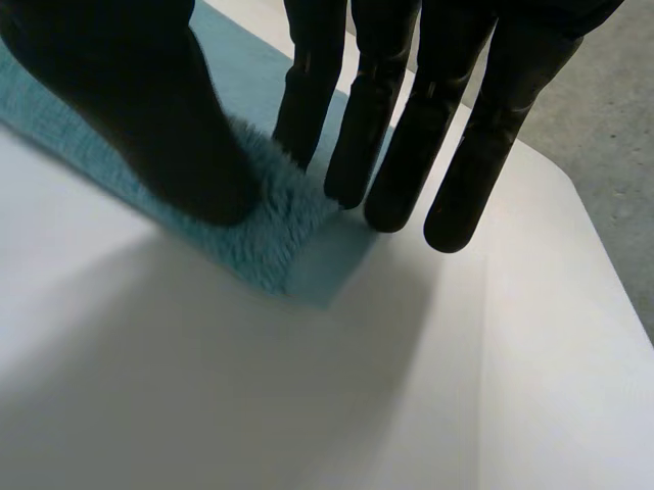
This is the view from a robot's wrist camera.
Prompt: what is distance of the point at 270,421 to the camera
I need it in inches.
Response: The point at 270,421 sits about 4.6 inches away.

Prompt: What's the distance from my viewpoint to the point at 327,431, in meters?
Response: Looks like 0.122 meters.

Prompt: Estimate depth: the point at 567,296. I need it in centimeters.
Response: About 26.2 centimeters from the camera.

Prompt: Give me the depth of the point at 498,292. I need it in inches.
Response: The depth is 8.8 inches.

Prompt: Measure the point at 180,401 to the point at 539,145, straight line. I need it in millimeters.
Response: Somewhere around 608 millimeters.

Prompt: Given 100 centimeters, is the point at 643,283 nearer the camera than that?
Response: yes

